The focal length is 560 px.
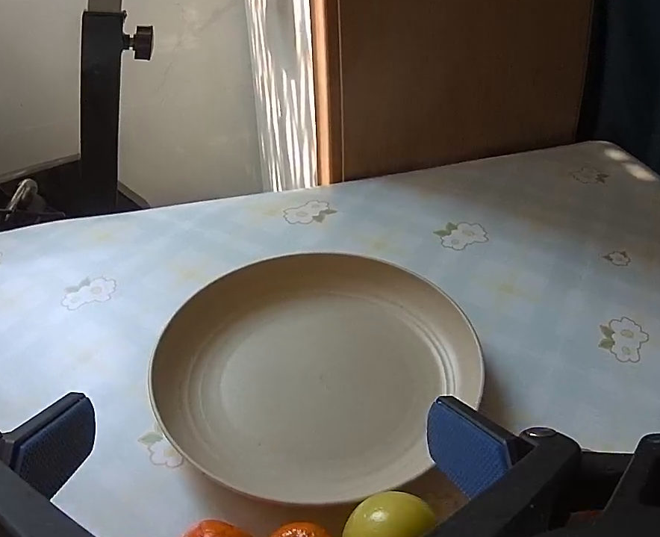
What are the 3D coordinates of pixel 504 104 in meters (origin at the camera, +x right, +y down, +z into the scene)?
(0.195, -0.178, 0.575)

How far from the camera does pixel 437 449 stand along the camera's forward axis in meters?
0.139

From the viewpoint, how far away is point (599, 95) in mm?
615

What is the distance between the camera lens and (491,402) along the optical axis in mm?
322

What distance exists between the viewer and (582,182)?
20.97 inches

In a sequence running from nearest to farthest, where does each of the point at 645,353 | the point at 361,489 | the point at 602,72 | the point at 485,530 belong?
the point at 485,530 → the point at 361,489 → the point at 645,353 → the point at 602,72

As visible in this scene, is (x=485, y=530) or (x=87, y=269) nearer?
(x=485, y=530)

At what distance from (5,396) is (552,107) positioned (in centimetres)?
61.2

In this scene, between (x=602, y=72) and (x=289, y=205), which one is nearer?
(x=289, y=205)

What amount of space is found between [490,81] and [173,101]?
2.372 ft

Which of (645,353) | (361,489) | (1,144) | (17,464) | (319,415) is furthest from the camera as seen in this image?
(1,144)

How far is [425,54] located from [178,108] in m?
0.703

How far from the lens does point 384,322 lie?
0.368 m

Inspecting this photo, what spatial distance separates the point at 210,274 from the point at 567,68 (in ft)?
1.500

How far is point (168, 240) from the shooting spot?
1.514ft

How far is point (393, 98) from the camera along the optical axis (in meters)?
0.538

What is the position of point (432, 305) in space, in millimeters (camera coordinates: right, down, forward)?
(67, 24, 361)

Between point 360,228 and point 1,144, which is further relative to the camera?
point 1,144

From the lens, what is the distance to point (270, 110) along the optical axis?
96.4 cm

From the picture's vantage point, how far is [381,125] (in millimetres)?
553

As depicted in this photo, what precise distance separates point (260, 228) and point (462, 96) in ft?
0.857

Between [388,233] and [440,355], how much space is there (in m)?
0.149

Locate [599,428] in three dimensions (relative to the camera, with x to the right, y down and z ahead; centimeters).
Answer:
(16.6, 9.5, 30.1)
